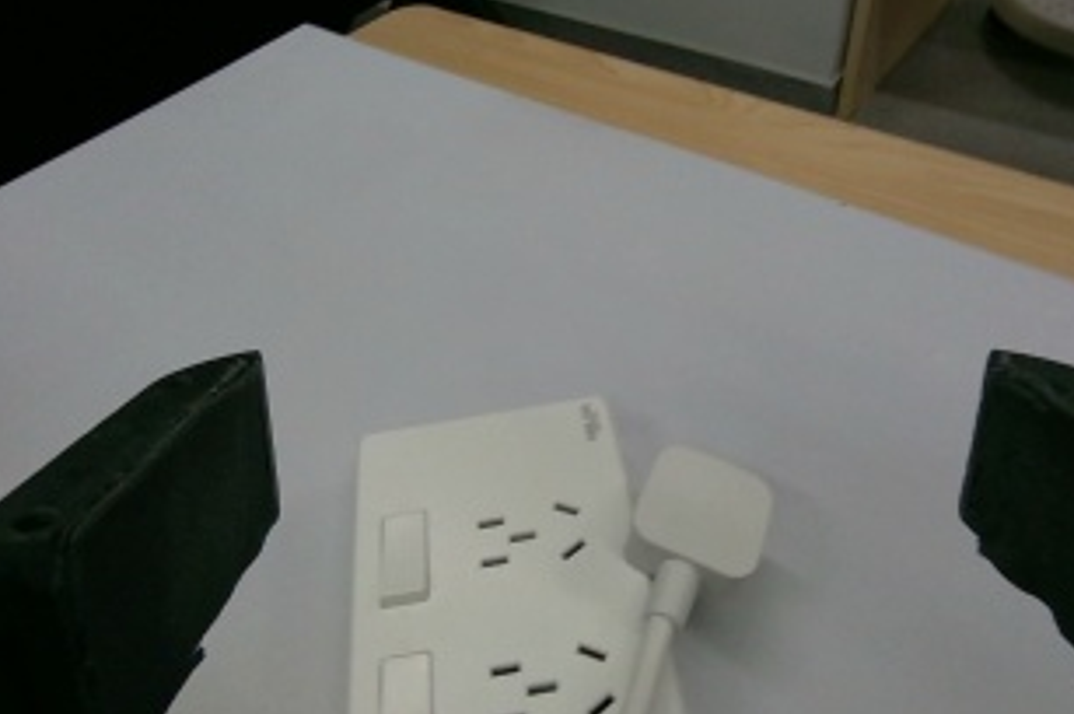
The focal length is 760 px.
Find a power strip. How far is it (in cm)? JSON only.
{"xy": [498, 589], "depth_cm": 21.4}
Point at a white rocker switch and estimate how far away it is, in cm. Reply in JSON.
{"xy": [407, 526], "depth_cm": 23.1}
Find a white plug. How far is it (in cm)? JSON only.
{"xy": [704, 505], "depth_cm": 21.3}
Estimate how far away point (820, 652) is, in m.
0.22
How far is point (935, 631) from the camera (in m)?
0.22
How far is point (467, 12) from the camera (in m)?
1.47
